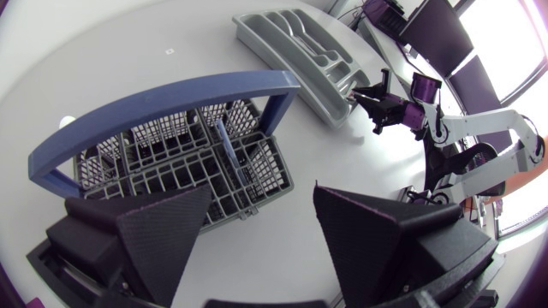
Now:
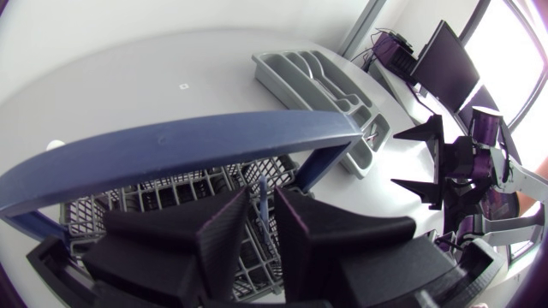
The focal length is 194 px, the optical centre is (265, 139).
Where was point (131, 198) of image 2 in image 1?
[130, 152]
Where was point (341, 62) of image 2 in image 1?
[326, 19]
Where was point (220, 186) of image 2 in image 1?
[199, 134]
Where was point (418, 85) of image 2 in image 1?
[408, 45]
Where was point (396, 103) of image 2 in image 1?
[383, 61]
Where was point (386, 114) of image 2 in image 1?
[368, 70]
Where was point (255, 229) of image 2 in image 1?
[224, 165]
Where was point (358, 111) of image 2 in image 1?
[337, 66]
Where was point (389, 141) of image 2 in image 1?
hidden
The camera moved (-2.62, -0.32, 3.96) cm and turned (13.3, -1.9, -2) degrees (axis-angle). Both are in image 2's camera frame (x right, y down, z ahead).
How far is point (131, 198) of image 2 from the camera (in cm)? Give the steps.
In image 1: (130, 152)
Lens distortion: too large to triangulate
Estimated depth ≈ 11.6 cm
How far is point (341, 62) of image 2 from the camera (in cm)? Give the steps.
In image 1: (326, 19)
Lens distortion: too large to triangulate
Estimated depth ≈ 76.0 cm
